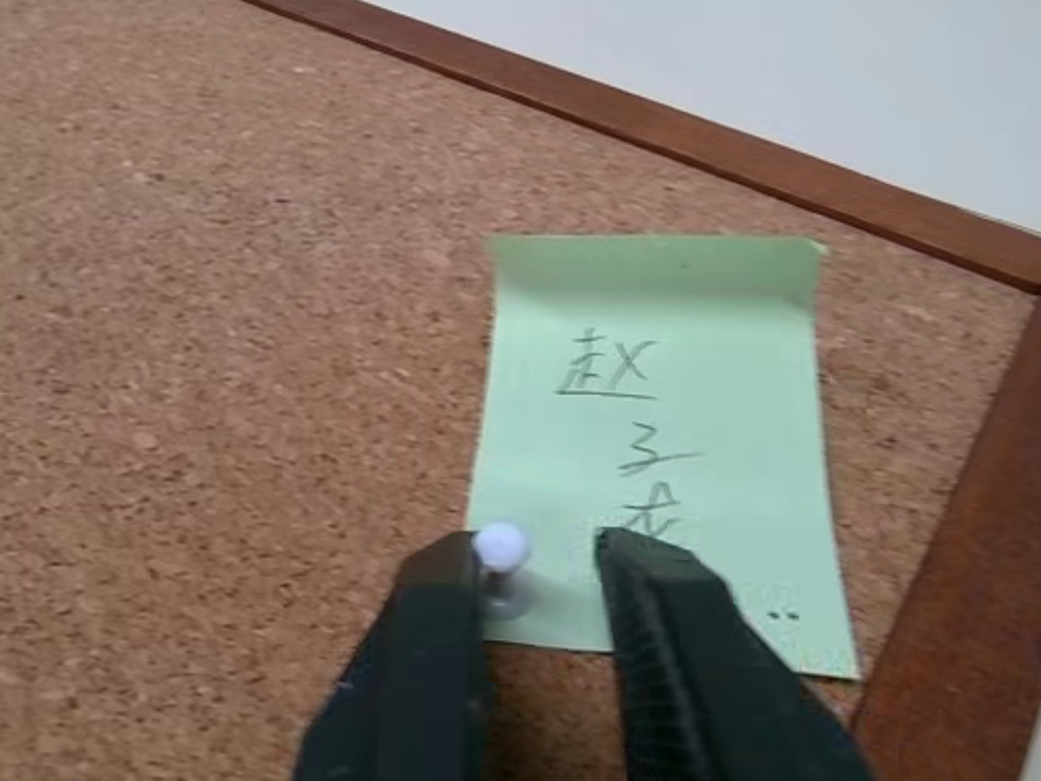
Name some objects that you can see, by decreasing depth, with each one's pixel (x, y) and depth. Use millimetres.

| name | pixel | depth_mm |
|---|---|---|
| green sticky note | [666, 387] | 130 |
| white push pin | [502, 548] | 94 |

